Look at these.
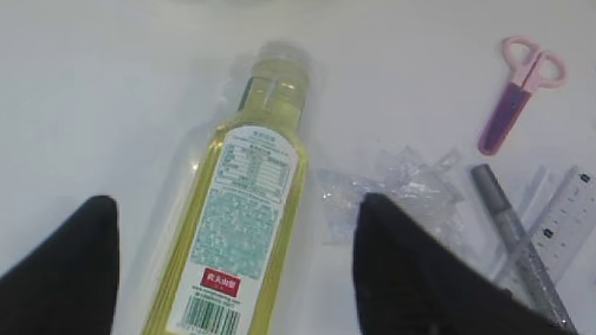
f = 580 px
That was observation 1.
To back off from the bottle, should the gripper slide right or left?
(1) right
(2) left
(1)
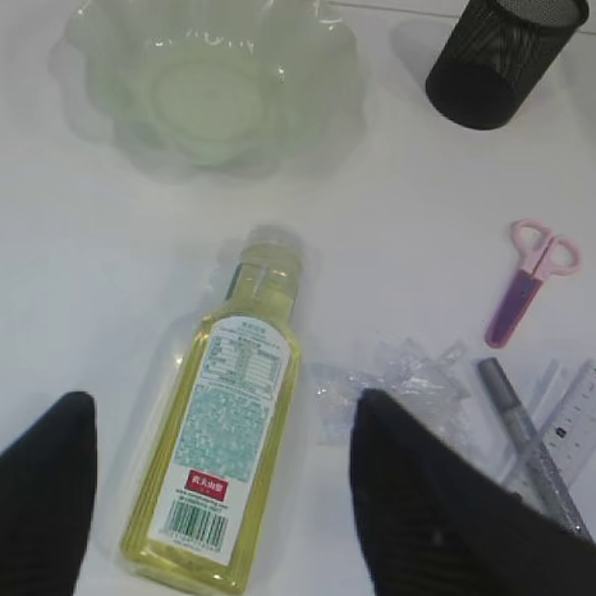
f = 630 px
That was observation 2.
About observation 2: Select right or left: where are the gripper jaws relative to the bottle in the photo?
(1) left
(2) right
(2)
